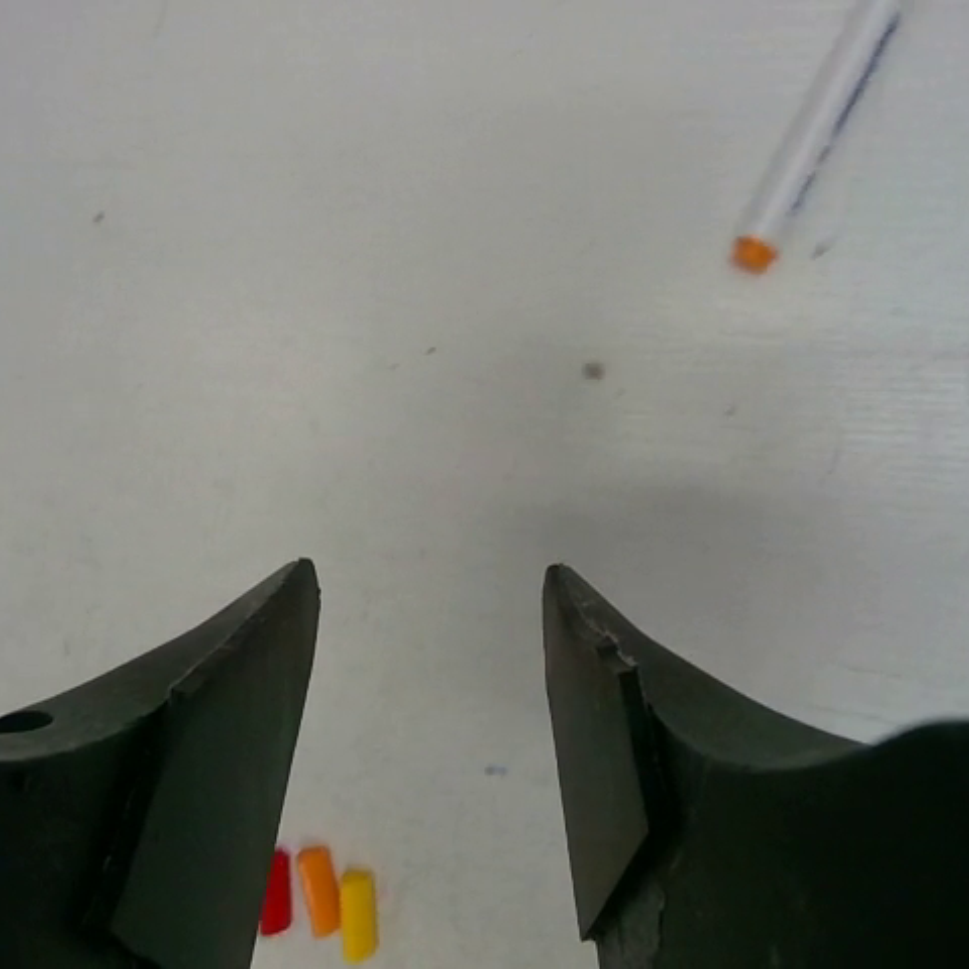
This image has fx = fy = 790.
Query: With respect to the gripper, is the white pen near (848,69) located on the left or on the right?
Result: right
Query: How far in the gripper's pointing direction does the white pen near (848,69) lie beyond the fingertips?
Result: about 5.9 in
